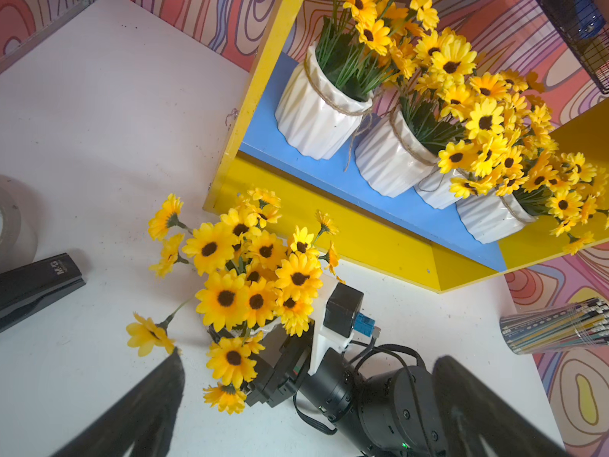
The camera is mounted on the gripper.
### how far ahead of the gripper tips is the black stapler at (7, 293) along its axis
9.7 centimetres

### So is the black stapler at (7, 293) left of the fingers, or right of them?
left

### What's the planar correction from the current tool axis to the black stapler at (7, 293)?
left: 24.0 centimetres / down: 5.0 centimetres

